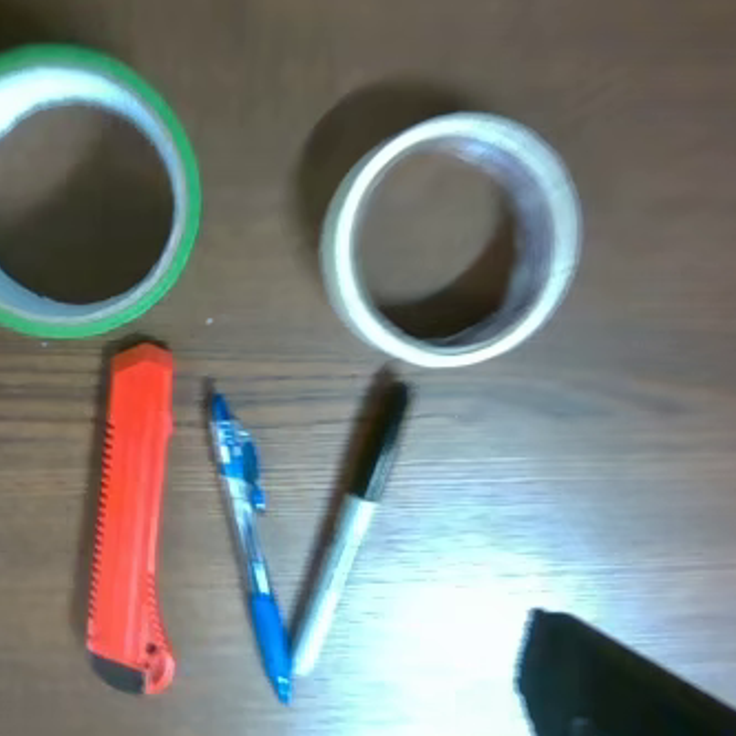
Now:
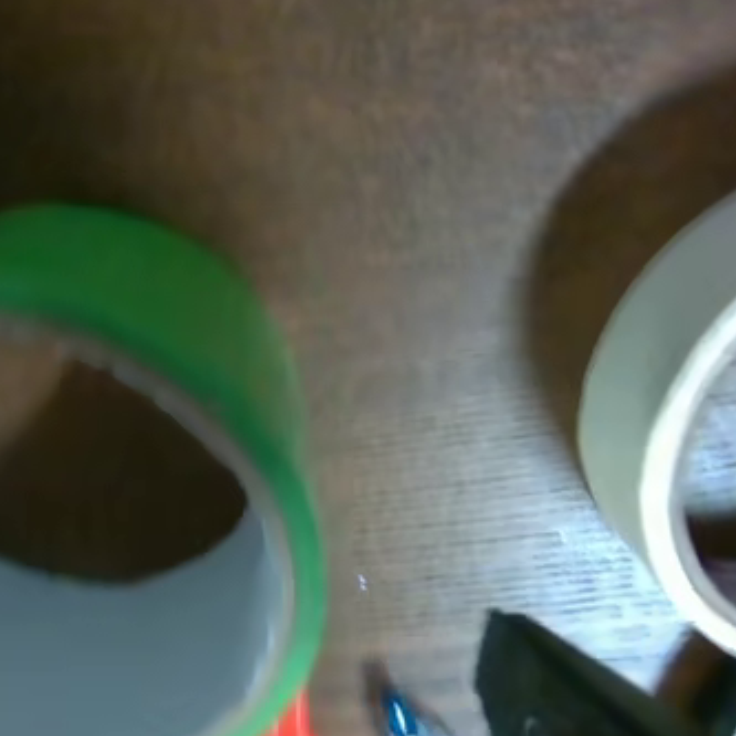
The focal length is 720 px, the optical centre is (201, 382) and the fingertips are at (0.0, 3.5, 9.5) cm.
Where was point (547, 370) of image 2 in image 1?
[307, 216]
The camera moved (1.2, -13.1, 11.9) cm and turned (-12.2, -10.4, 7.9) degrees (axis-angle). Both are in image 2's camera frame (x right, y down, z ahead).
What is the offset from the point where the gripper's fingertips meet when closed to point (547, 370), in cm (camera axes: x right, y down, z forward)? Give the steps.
Same point in image 1: (307, 216)
Lens distortion: small
With the camera's turn undone = (307, 216) rotated by (12.2, 10.4, -7.9) degrees = (422, 7)
Parallax in y = 7 - 370 = -363 px
Pixels from centre = 7 - 382 = -375 px
Depth = (focal length * move down - pixels from centre * move ahead) / parallax = (720 * (-13.1) - (-375) * 11.9) / (-363) = (-9432 - (-4462.5)) / (-363) = -4969.5 / (-363) = 13.7 cm
Right of the camera = (x - centre x) * depth / focal length = (547 - 201) * 13.7 / 720 = 6.6 cm
Down from the camera = (y - centre y) * depth / focal length = (370 - 382) * 13.7 / 720 = -0.2 cm
From the fingertips = (right, down, depth) - fingertips = (6.6, -0.2, 13.7) - (0.0, 3.5, 9.5) = (6.6, -3.7, 4.2) cm
Is that point where the fingertips would close? no
